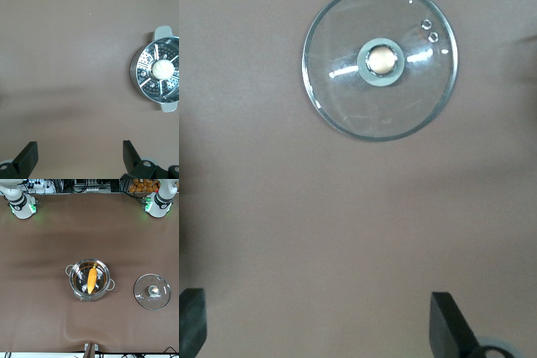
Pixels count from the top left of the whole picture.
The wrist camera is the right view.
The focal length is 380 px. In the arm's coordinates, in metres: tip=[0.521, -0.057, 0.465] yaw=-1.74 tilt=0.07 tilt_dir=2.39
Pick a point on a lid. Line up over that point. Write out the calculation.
Lid: at (379, 60)
Spot straight below the gripper: (347, 164)
Error right in the image ≈ 0.050 m
Error up in the image ≈ 0.158 m
Image right, in the arm's axes = (cos(yaw), sin(yaw)) = (cos(-1.74), sin(-1.74)) = (-0.168, -0.986)
Image up, in the arm's axes = (-sin(yaw), cos(yaw)) = (0.986, -0.168)
Move = error right × image right + error up × image up = 0.050 × (-0.168, -0.986) + 0.158 × (0.986, -0.168) = (0.147, -0.076) m
Goal = tip + move = (0.521, -0.057) + (0.147, -0.076) = (0.668, -0.133) m
Length of the move = √(0.147² + (-0.076)²) = 0.165 m
Lined up already (within 0.02 m)? 0.165 ≥ 0.02, so no
